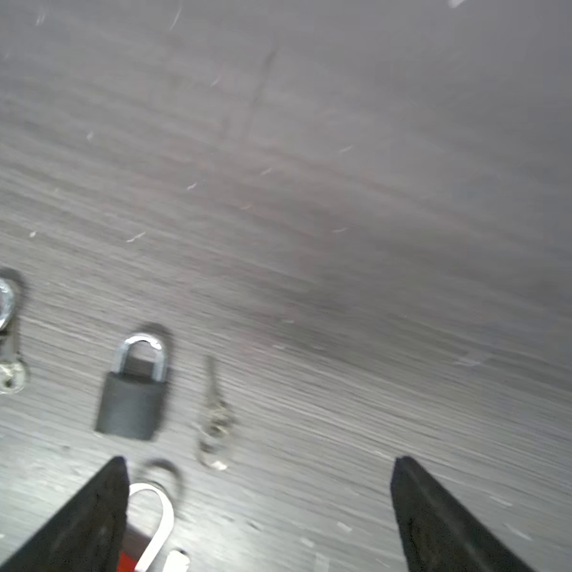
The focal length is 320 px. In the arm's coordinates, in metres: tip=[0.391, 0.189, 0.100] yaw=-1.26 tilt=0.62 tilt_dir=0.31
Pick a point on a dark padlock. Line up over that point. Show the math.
Dark padlock: at (129, 415)
Going straight down, the gripper lands at: (260, 409)
Offset right in the picture ≈ -0.070 m
Offset up in the picture ≈ -0.002 m
Picture right, in the arm's axes = (cos(yaw), sin(yaw)) = (cos(-1.26), sin(-1.26)) = (0.306, -0.952)
Picture up, in the arm's axes = (-sin(yaw), cos(yaw)) = (0.952, 0.306)
Move = offset right * picture right + offset up * picture up = -0.070 * (0.306, -0.952) + (-0.002) * (0.952, 0.306) = (-0.023, 0.066) m
Goal = tip + move = (0.391, 0.189) + (-0.023, 0.066) = (0.368, 0.255) m
Distance to move = sqrt((-0.023)^2 + 0.066^2) = 0.070 m
Already lined up (within 0.02 m)? 0.070 >= 0.02, so no
